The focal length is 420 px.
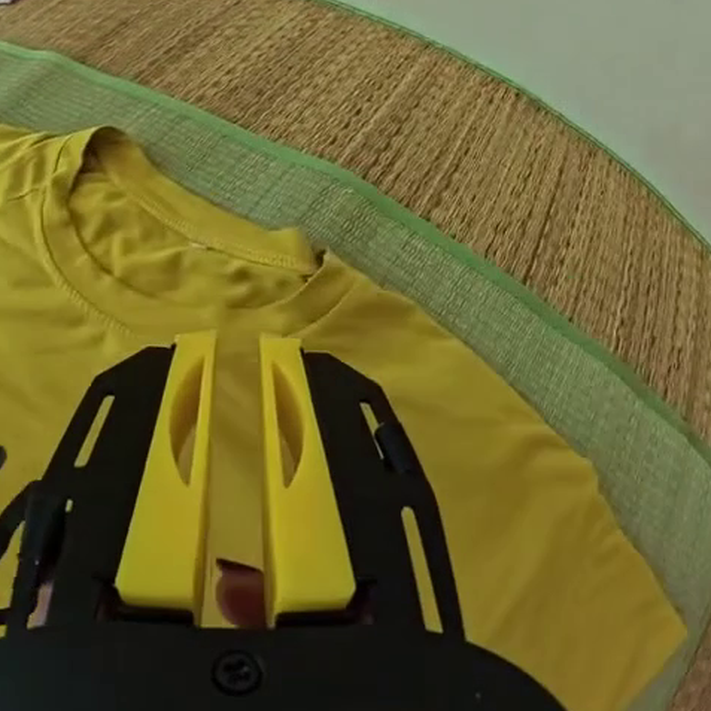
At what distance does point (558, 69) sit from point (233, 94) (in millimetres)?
364

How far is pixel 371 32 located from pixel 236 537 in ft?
1.755

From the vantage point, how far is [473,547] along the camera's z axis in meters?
0.271

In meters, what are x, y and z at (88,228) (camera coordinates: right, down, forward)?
(-0.201, -0.101, 0.268)

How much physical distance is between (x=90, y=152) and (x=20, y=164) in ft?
0.239

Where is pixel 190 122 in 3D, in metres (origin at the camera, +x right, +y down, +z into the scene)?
(-0.141, -0.217, 0.329)

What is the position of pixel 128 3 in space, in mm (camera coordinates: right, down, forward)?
(-261, -472, 377)

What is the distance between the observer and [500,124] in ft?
1.329

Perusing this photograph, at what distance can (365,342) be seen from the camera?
294mm

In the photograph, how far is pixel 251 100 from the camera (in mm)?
353

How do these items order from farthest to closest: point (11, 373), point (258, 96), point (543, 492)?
point (258, 96), point (543, 492), point (11, 373)

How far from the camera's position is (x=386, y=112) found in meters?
0.374

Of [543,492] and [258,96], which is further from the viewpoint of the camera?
[258,96]

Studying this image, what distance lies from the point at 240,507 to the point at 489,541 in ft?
0.563

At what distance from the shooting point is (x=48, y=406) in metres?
0.229

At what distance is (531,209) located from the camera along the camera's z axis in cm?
37.7

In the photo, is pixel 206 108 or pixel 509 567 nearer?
pixel 509 567

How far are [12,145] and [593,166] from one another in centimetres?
60.8

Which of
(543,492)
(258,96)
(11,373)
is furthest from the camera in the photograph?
(258,96)

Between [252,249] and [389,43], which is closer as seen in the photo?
[252,249]

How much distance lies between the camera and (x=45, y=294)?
250 mm

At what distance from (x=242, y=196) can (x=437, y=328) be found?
7.28 inches

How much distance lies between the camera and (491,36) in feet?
1.306
